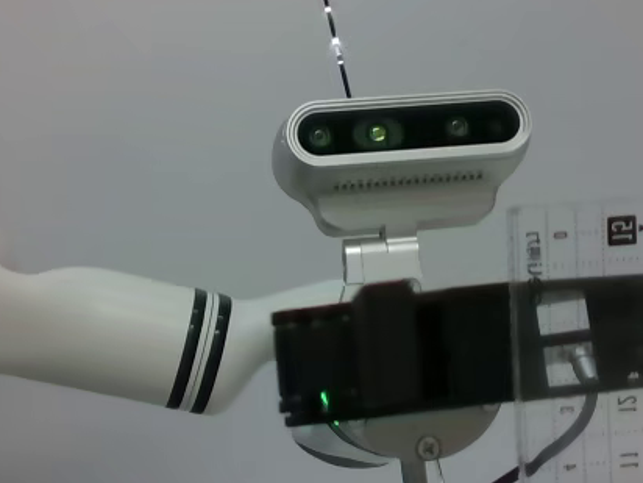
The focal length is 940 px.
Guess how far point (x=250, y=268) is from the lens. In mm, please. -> 797 mm
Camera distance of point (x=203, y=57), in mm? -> 793 mm
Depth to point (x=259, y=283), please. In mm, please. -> 797 mm
